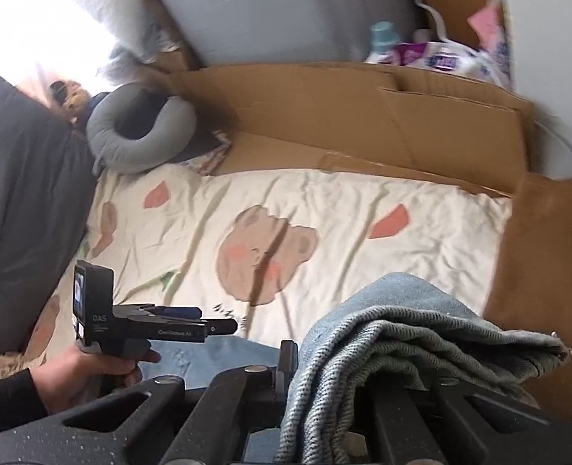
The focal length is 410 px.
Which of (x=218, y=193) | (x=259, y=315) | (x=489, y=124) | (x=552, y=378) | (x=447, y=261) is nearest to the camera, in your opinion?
(x=552, y=378)

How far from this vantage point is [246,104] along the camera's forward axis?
961 millimetres

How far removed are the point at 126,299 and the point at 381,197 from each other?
22.40 inches

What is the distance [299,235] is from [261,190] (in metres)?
0.164

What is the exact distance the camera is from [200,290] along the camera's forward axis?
77.5 centimetres

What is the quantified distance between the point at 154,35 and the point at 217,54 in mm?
172

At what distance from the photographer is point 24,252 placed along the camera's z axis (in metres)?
0.922

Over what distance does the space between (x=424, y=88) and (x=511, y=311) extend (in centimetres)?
37.0

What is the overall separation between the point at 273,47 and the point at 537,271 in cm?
64.6

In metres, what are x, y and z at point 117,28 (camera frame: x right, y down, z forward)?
(-0.406, -0.491, 0.851)

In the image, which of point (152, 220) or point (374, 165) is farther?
point (152, 220)

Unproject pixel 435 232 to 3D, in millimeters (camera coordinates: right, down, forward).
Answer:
(239, -1, 637)

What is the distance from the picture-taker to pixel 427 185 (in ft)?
2.282

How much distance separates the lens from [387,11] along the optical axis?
2.399ft

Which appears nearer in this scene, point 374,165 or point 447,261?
point 447,261

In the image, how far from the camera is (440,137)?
624 millimetres

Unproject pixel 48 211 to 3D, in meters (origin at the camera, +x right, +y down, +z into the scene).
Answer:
(-0.617, -0.061, 0.952)

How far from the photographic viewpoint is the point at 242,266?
2.503 feet

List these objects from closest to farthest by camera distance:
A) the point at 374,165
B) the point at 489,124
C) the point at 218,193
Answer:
the point at 489,124, the point at 374,165, the point at 218,193

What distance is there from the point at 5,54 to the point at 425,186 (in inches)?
43.05

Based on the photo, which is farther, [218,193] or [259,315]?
[218,193]

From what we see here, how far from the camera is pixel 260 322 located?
681 millimetres

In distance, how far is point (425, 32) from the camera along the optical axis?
30.15 inches
